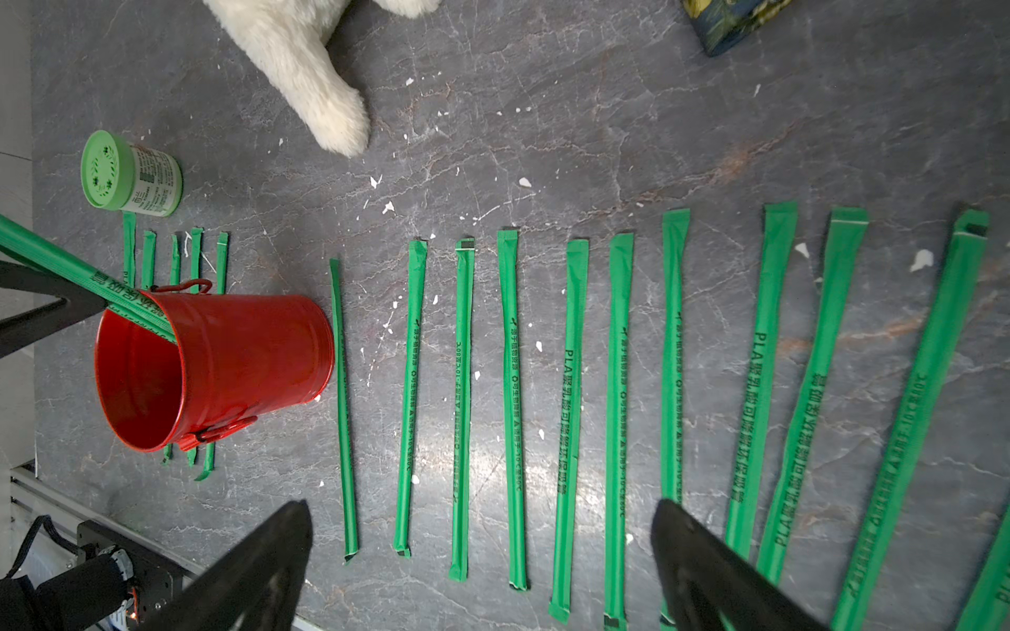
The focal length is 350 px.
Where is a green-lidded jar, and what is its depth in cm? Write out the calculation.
Position in the image: (129, 175)
Opposite edges: (119, 210), (142, 147)
Size in the image = √((142 - 119)² + (210 - 147)²) = 67 px
Real size ≈ 6.1 cm
Depth = focal length · real size / size in the image = 350 · 6.1 / 67 = 31.9 cm
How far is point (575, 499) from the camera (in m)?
0.235
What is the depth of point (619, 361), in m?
0.220
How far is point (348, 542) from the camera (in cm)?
29.8
